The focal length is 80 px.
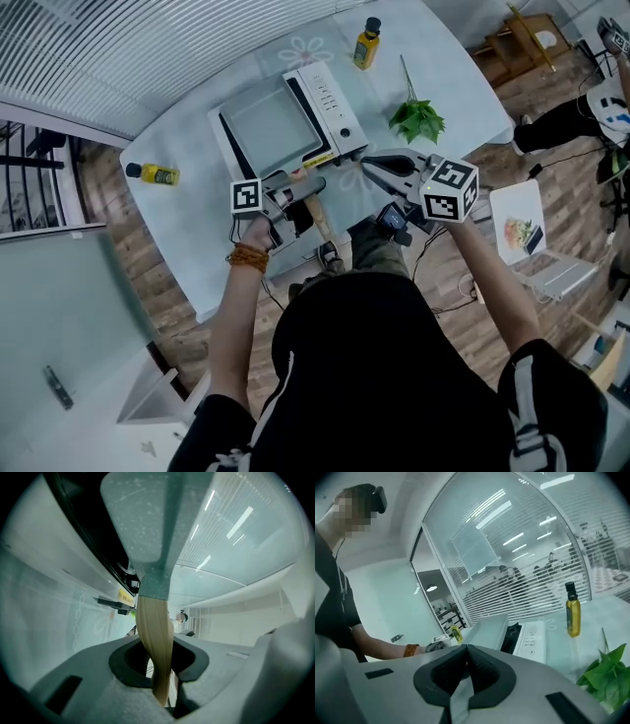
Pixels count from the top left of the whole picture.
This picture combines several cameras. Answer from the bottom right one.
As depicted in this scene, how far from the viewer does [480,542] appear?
597 millimetres

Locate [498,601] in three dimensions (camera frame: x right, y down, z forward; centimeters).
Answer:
(21.3, 2.8, 67.4)

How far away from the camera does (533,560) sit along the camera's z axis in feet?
1.45

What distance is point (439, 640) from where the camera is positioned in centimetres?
24.1

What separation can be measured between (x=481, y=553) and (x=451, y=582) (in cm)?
44.7

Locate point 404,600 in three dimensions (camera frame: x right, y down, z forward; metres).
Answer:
(-1.237, 0.032, 1.254)

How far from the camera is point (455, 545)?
73.0 cm

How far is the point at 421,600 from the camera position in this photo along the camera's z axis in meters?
1.49

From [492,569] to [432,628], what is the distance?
59.34 inches

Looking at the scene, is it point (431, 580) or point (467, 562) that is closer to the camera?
point (467, 562)

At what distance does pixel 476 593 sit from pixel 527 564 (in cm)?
46.9

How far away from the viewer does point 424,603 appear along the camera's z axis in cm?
151.3

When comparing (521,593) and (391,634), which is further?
(391,634)

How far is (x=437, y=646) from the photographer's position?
220 mm

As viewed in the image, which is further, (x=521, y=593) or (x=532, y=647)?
(x=521, y=593)

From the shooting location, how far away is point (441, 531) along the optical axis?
75.5cm

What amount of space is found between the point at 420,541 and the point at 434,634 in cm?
174.3
